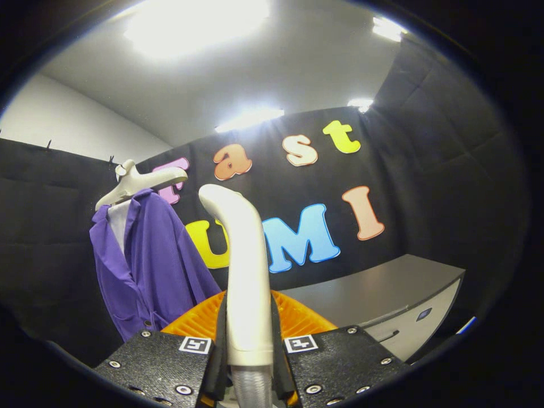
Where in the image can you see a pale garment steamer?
(244, 272)

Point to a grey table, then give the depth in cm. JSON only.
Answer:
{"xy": [389, 294], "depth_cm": 32.6}

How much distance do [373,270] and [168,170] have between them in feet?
2.28

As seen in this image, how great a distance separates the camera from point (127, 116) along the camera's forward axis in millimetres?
1916

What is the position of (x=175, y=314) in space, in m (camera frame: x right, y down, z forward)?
(-0.200, 0.274, 0.292)

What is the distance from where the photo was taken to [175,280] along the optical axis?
1.039 feet

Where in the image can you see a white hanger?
(136, 184)

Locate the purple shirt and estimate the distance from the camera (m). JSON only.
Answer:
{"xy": [151, 266], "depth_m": 0.322}

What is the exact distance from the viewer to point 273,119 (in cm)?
109.9

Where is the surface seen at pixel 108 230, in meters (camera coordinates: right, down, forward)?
(-0.441, 0.080, 0.356)

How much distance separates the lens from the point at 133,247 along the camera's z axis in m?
0.34

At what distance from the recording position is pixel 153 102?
6.284 ft

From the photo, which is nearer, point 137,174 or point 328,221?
point 137,174

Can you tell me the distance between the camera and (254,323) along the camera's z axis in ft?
0.28

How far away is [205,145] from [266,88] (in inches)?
77.24

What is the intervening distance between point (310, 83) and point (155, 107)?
93.78 inches

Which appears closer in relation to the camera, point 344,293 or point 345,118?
point 344,293

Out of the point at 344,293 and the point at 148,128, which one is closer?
the point at 344,293

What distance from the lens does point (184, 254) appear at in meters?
0.35

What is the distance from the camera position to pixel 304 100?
262.9cm

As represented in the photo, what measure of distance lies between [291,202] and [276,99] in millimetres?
2522
